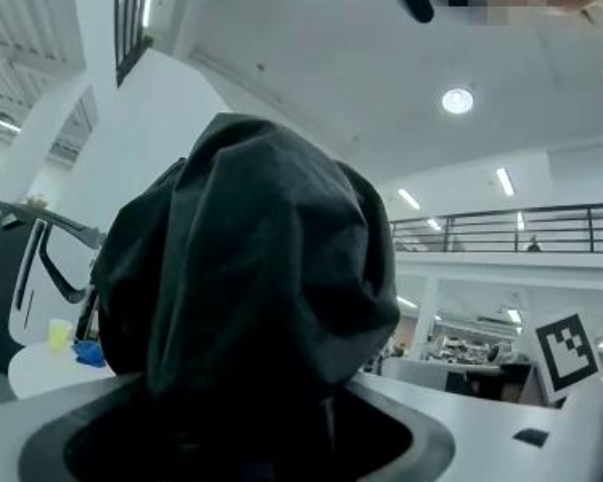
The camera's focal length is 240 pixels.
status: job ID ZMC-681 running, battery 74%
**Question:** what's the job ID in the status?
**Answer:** The job ID is ZMC-681.

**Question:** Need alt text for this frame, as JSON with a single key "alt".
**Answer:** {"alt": "Wrist camera view of a bunched black fabric item in a bright, white-walled indoor space with an upper-level railing"}

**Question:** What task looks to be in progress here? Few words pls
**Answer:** Handling a dark cloth item

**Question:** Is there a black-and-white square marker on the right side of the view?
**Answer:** Yes, there is

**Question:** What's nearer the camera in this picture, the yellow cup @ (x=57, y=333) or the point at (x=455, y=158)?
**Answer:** yellow cup @ (x=57, y=333)

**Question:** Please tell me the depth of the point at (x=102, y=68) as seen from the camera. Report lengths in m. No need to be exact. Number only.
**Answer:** 1.5

